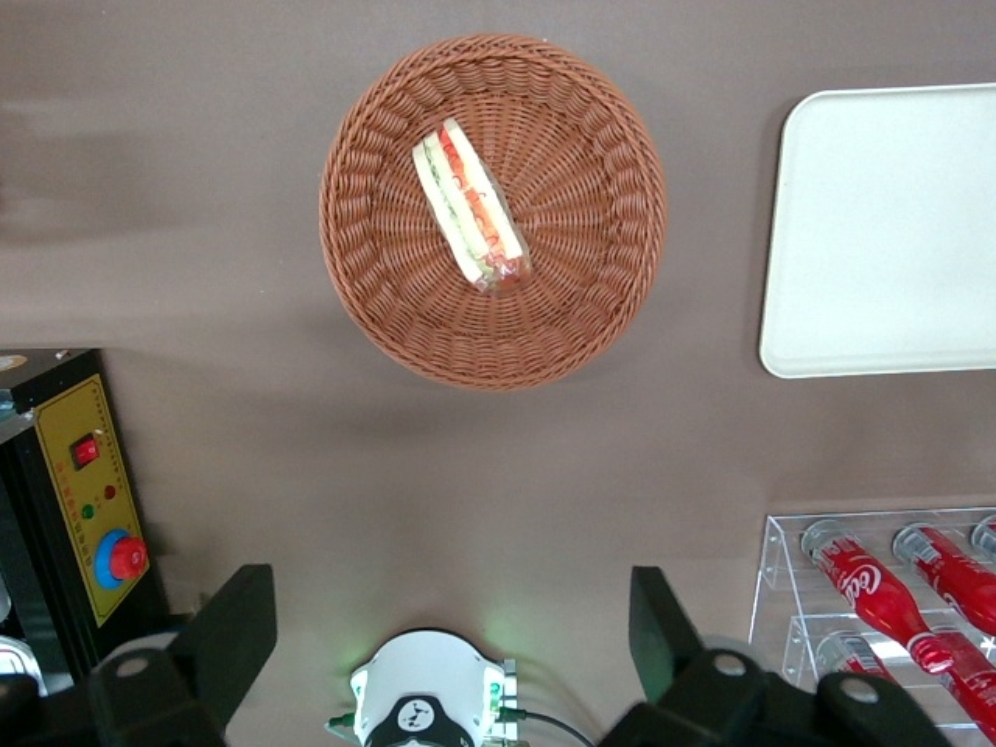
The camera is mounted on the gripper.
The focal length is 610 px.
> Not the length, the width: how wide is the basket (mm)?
around 290 millimetres
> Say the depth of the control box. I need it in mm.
around 572 millimetres
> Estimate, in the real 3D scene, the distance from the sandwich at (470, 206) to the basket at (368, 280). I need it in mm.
around 134 millimetres
